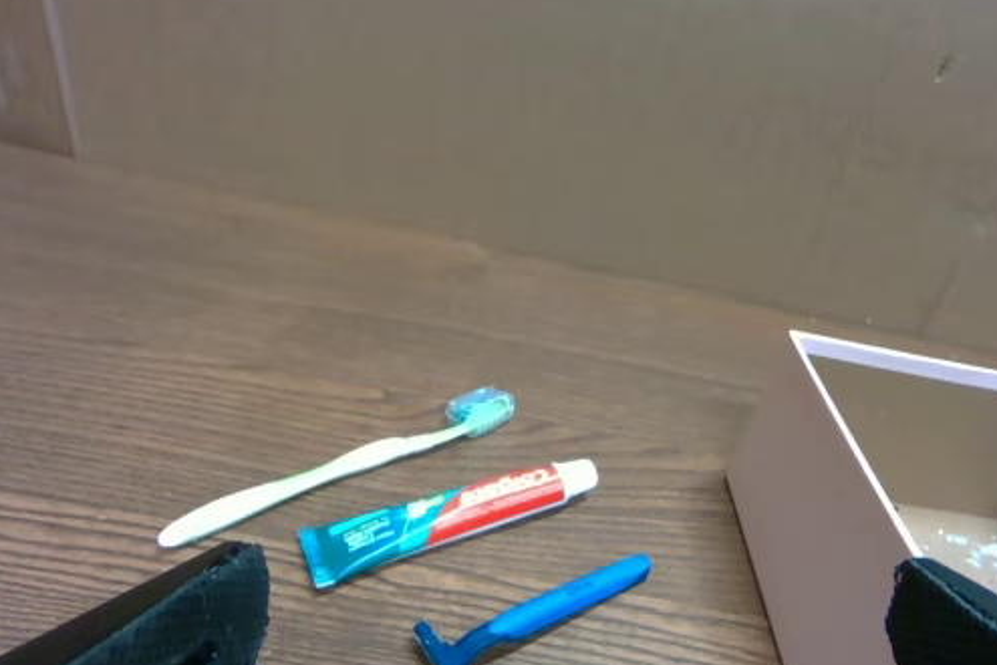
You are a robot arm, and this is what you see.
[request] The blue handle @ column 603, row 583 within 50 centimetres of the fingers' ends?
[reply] Yes.
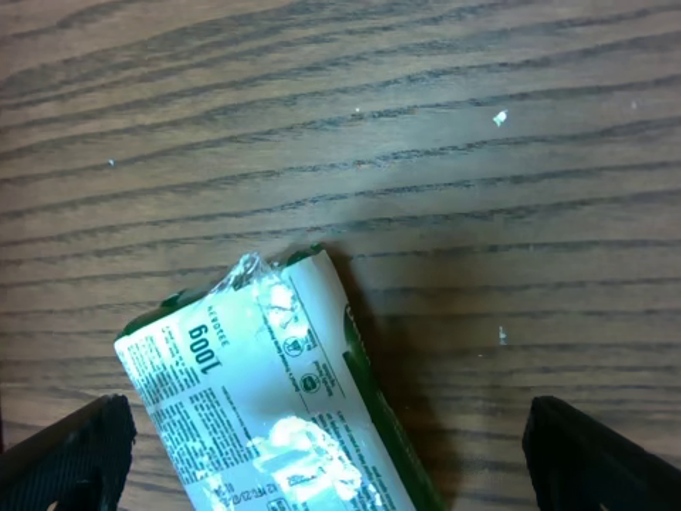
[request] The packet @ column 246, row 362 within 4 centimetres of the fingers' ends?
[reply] Yes.
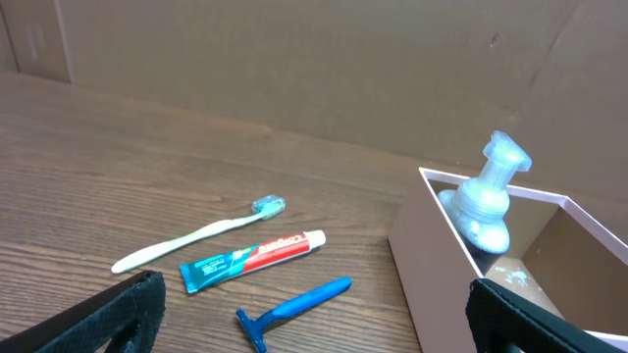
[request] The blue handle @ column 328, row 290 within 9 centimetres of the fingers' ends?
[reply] No.
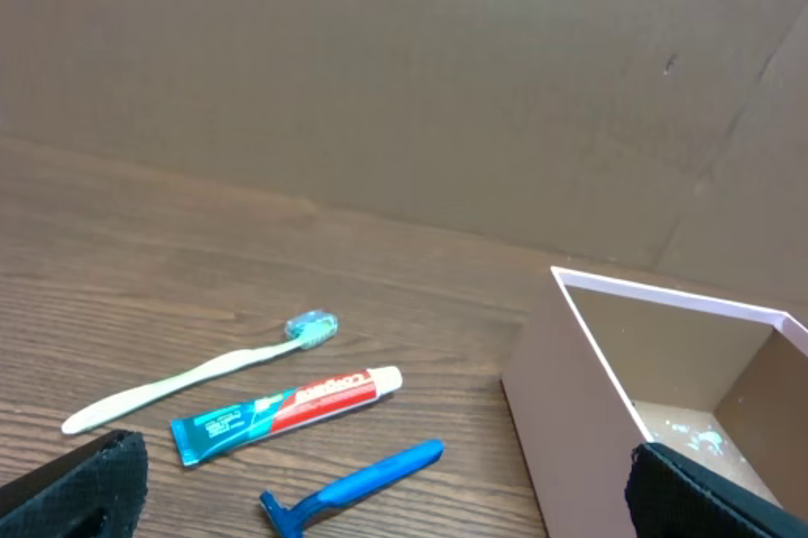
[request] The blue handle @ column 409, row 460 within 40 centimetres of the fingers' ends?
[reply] Yes.
